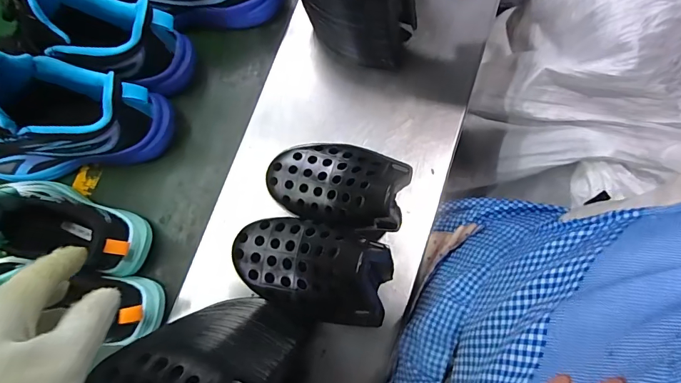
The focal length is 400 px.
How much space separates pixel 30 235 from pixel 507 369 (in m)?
0.455

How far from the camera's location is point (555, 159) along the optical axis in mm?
548

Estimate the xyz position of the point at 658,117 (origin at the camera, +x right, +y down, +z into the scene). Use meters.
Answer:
(0.434, -0.101, 0.543)

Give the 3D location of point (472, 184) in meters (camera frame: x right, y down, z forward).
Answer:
(0.204, -0.010, 0.615)

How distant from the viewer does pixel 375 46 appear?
0.420 metres

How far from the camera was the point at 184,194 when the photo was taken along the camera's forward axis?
0.471 metres

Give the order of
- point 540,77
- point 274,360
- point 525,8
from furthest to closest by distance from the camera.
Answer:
point 525,8
point 540,77
point 274,360

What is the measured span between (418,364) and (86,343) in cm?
25.7

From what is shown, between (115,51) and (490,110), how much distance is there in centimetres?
48.8

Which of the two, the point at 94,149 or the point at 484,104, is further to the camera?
the point at 484,104

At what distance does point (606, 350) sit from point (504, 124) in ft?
1.568

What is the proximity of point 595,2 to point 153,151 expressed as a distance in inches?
23.93

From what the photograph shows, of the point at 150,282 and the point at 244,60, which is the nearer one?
the point at 150,282

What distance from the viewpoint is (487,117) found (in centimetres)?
59.9

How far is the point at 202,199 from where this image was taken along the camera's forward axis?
46.5cm

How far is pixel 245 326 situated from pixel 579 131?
0.509 meters

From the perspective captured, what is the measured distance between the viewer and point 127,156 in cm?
45.6

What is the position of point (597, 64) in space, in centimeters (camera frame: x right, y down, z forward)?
(34.2, -16.9, 52.9)

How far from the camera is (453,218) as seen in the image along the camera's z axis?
45.5 cm

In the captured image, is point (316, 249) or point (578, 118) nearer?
point (316, 249)

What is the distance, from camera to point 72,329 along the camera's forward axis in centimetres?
20.2

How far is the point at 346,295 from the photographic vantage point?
0.295 meters

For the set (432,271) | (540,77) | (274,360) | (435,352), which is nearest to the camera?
(274,360)
